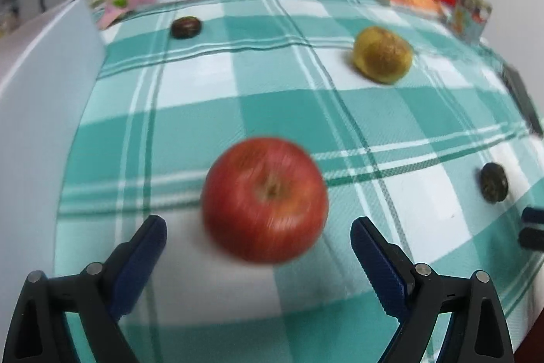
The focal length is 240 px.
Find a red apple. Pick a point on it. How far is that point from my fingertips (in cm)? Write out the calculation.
Where the fingertips would meet: pixel (256, 214), depth ≈ 13.1 cm
Red apple: pixel (265, 204), depth ≈ 10.2 cm
Forward = object depth - fingertip depth = 10.2 - 13.1 = -2.9 cm
Right of the fingertips ≈ 0.4 cm
Down from the fingertips ≈ -1.2 cm
Distance = √(forward² + right² + down²) = √((-2.9)² + 0.4² + (-1.2)²) = 3.2 cm
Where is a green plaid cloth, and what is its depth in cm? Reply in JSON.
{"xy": [217, 327], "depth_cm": 11.0}
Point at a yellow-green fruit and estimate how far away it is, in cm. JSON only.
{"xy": [382, 55], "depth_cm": 20.1}
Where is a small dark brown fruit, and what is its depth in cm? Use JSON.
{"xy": [185, 26], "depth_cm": 26.8}
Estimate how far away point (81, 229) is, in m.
0.139
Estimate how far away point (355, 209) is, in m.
0.152
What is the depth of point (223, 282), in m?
0.126
